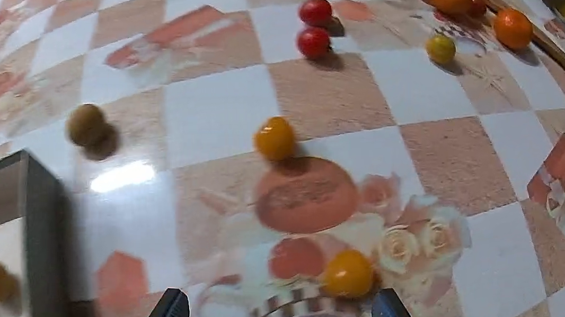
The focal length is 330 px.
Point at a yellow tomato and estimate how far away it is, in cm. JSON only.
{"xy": [348, 272], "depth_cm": 13.6}
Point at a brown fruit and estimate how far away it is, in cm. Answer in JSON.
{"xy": [85, 125], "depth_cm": 16.2}
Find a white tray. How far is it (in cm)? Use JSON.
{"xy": [41, 228], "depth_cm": 13.8}
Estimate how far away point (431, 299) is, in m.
0.15
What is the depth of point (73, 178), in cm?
17.0
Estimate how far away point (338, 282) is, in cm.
13.6
